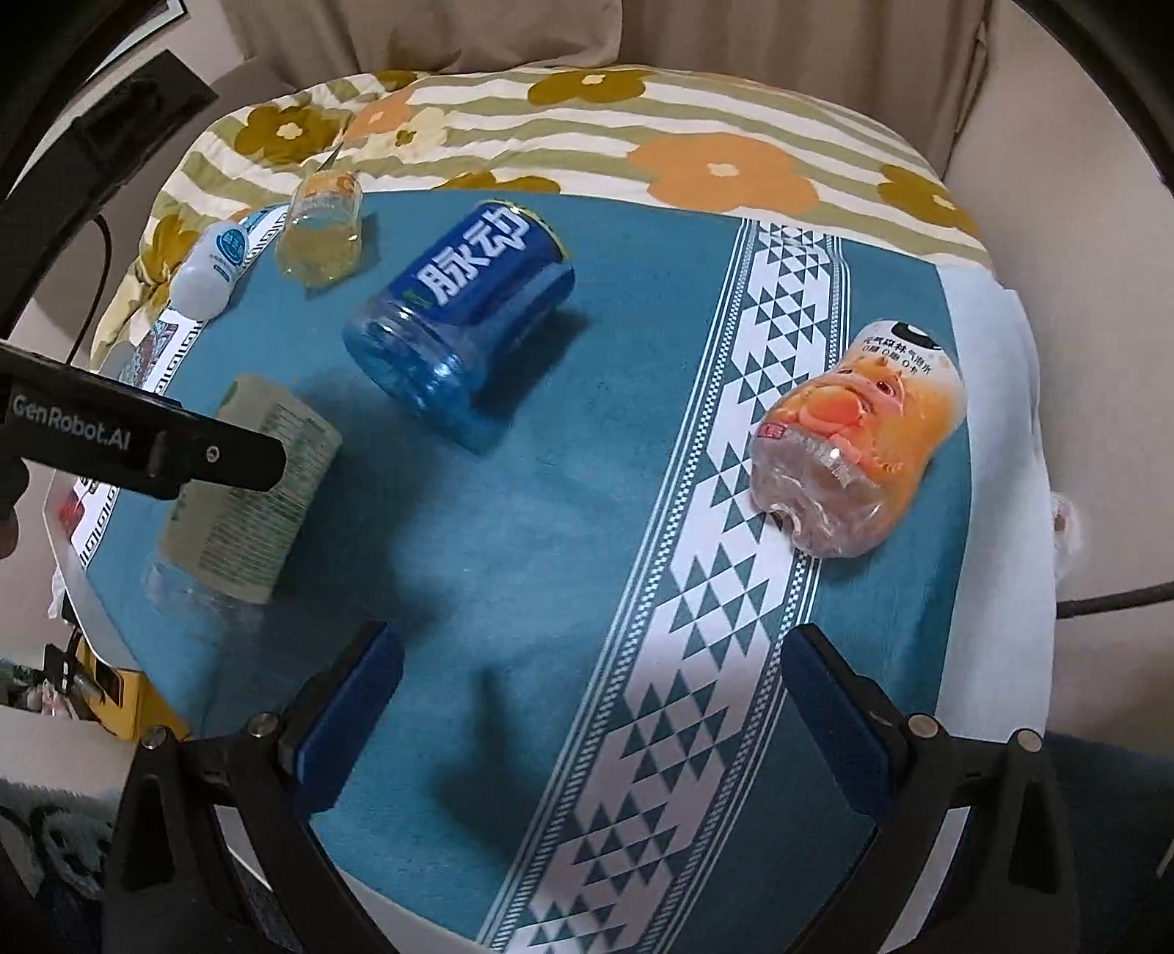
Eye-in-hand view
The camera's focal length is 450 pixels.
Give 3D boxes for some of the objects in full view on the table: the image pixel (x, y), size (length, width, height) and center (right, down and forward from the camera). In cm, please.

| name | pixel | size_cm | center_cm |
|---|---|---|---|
| blue plastic bottle | [436, 334] | [8.8, 5.2, 6.2] | [-4.6, -6.3, 17.6] |

